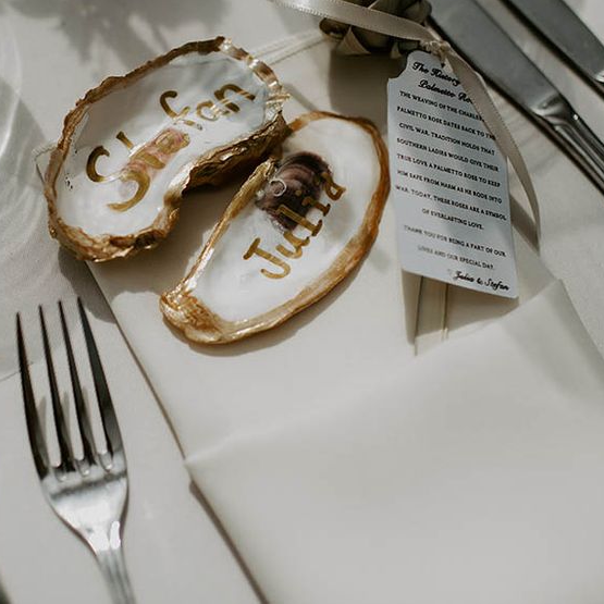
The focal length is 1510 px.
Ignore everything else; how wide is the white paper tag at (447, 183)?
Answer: Something like 3.6 centimeters.
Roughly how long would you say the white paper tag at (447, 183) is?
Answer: I'd say 7.5 centimeters.
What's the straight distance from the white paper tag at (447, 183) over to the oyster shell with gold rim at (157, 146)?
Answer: 8.9 centimeters
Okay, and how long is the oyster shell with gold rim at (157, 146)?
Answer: Approximately 8.1 centimeters.
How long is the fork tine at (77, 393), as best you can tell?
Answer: close to 4.6 centimeters
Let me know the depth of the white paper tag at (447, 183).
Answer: The camera is 45.8 centimeters from the white paper tag at (447, 183).
